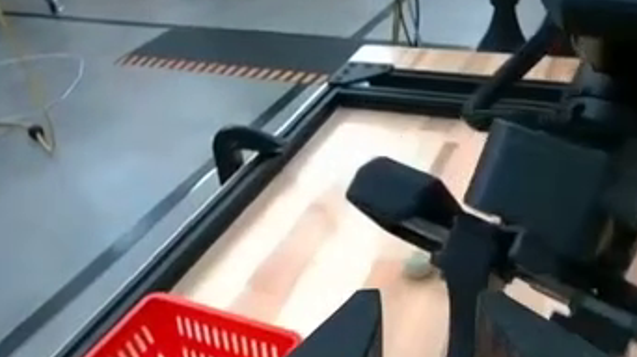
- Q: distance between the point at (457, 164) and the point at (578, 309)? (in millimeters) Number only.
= 347
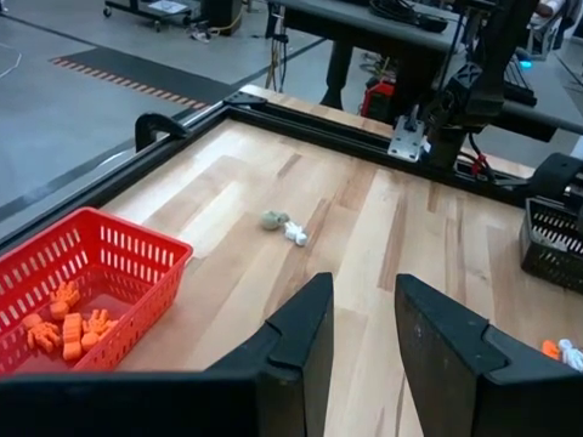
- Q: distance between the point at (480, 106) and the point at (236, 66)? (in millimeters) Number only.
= 3254
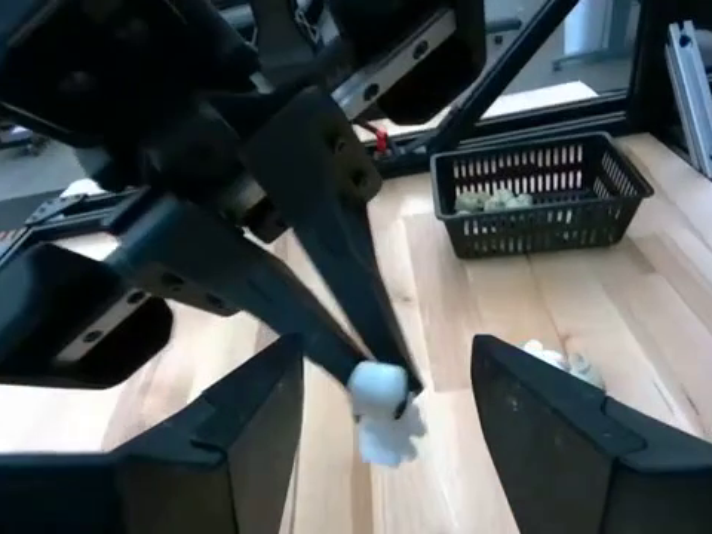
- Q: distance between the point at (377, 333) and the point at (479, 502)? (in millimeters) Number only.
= 178
